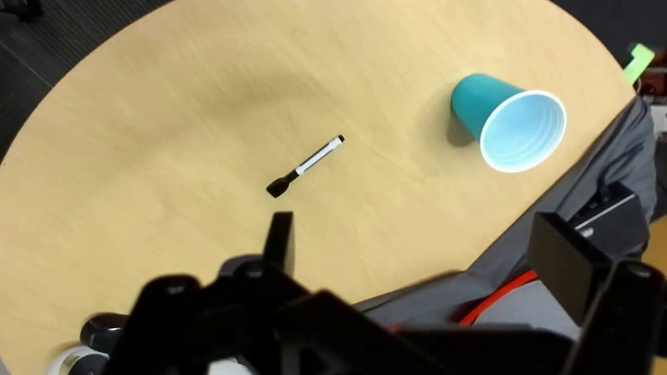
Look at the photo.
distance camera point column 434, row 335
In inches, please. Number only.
3.8

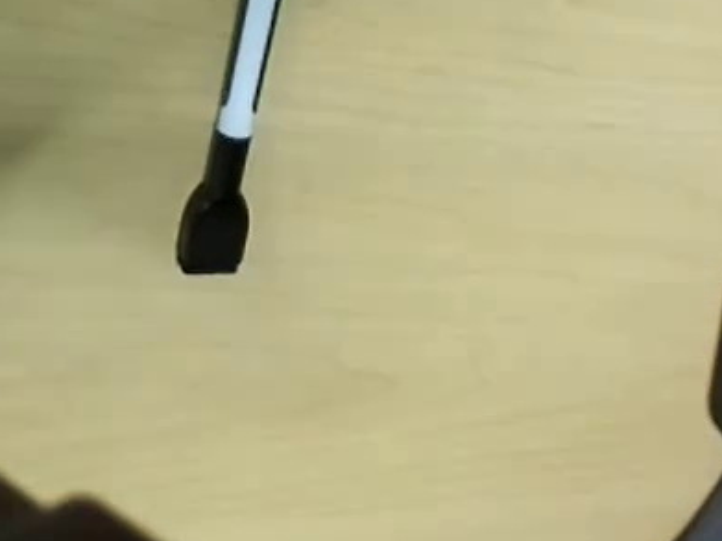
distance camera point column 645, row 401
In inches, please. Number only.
22.0

